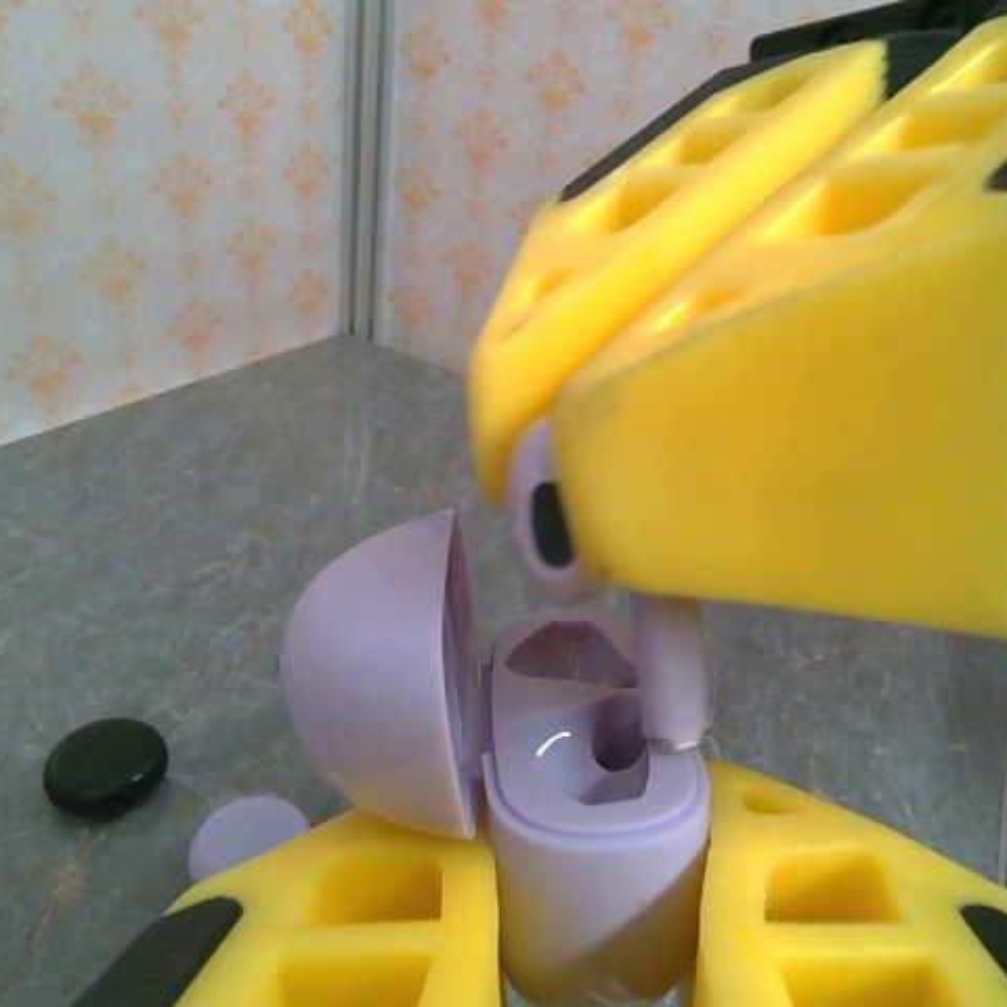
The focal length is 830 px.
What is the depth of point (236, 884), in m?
0.064
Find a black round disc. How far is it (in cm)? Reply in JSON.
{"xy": [103, 766], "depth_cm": 36.3}
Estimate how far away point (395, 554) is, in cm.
7.5
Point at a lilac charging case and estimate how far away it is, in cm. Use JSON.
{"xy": [590, 831], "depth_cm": 6.5}
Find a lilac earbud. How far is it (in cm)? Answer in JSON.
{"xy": [661, 670], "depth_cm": 7.1}
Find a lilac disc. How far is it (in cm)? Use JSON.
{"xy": [240, 840], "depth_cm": 34.4}
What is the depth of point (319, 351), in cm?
83.3
